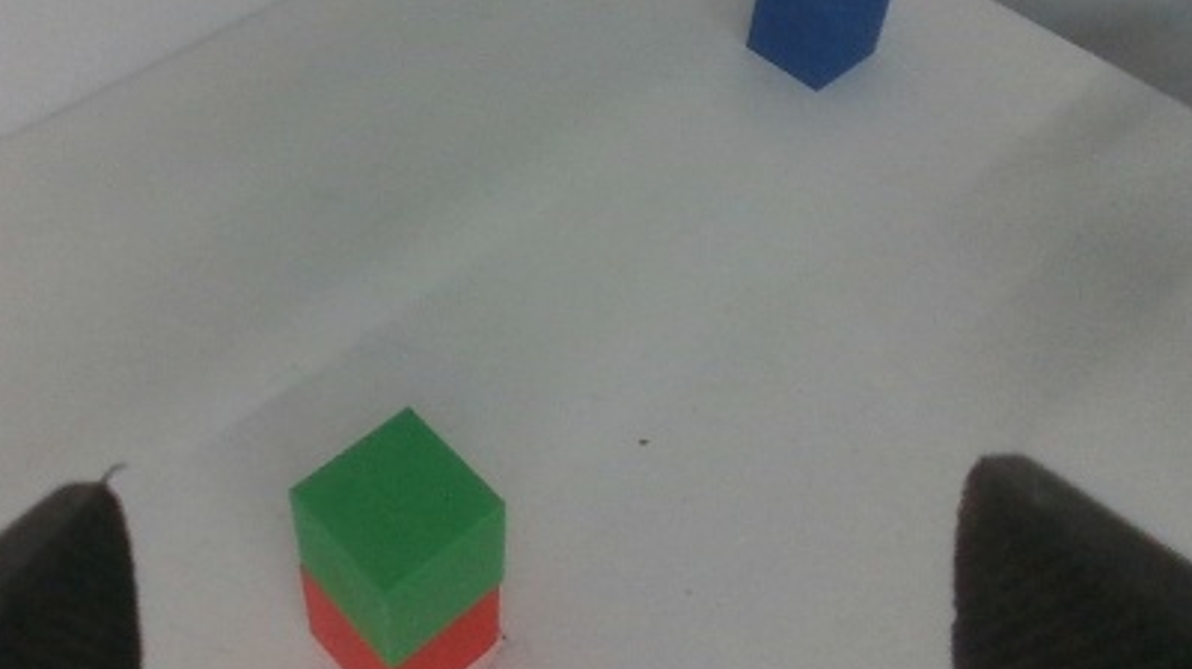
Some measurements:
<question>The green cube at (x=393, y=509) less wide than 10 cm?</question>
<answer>Yes</answer>
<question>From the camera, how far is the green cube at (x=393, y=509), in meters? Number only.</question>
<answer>0.436</answer>
